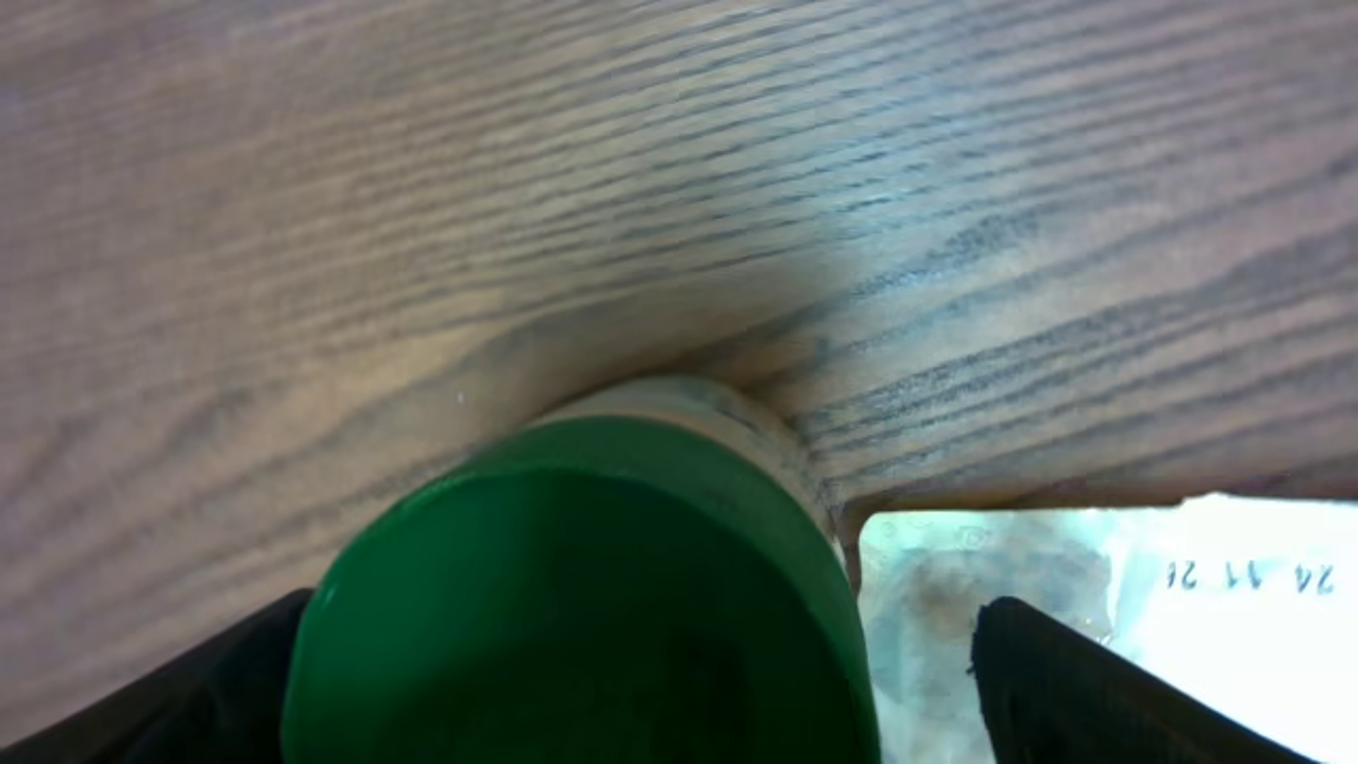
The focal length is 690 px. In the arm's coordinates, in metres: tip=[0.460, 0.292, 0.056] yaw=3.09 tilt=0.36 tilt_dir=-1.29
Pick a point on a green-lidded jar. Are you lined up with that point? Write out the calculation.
Green-lidded jar: pixel (586, 605)
Where the gripper would land: (671, 631)
Gap right in the picture ≈ -0.005 m
Gap up in the picture ≈ 0.015 m
Picture right, in the arm's axes = (cos(yaw), sin(yaw)) = (cos(3.09), sin(3.09)) = (-0.999, 0.052)
Picture up, in the arm's axes = (-sin(yaw), cos(yaw)) = (-0.052, -0.999)
Move = gap right · picture right + gap up · picture up = -0.005 · (-0.999, 0.052) + 0.015 · (-0.052, -0.999) = (0.004, -0.015) m
Goal = tip + move = (0.460, 0.292) + (0.004, -0.015) = (0.464, 0.277) m
Distance to move = √(0.004² + (-0.015)²) = 0.016 m
Lined up (within 0.02 m)? 0.016 < 0.02, so yes
